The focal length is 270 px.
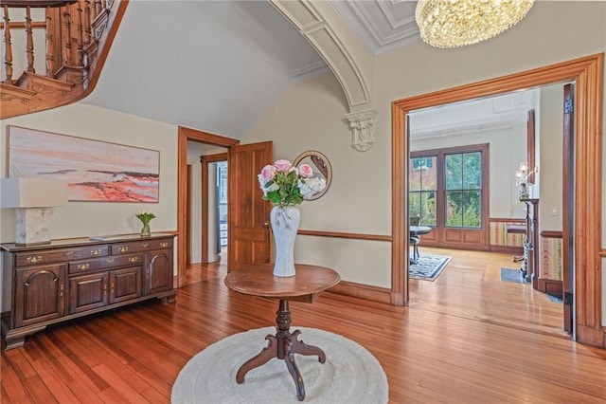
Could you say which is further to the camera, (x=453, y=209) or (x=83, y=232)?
(x=453, y=209)

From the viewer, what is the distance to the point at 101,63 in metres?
2.86

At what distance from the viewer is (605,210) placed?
7.63 feet

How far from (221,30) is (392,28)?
197 cm

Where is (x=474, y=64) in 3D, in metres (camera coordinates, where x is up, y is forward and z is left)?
(1.48, 2.87, -1.84)

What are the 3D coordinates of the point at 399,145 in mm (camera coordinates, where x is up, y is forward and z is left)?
(693, 3289, -1183)

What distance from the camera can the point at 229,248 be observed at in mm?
4859

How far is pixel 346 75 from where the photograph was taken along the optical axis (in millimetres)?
3240

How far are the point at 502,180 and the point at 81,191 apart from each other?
8.60 m

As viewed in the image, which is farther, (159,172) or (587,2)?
(159,172)

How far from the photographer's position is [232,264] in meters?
4.83

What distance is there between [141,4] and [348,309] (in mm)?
3811

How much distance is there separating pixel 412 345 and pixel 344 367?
2.44 ft

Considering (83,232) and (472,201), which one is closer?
(83,232)

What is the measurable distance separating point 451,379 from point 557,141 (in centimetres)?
349

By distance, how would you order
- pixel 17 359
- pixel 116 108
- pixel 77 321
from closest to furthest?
pixel 17 359 → pixel 77 321 → pixel 116 108

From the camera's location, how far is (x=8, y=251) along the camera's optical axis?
2318 mm

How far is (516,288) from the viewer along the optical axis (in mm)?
3906

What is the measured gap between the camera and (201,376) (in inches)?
74.7

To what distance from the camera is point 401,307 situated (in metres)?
3.21

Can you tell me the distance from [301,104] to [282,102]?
0.40 meters

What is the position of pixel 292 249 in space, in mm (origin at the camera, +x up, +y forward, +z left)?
(-349, 1953, 80)

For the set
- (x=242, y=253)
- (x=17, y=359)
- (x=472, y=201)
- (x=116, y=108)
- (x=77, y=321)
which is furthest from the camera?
(x=472, y=201)
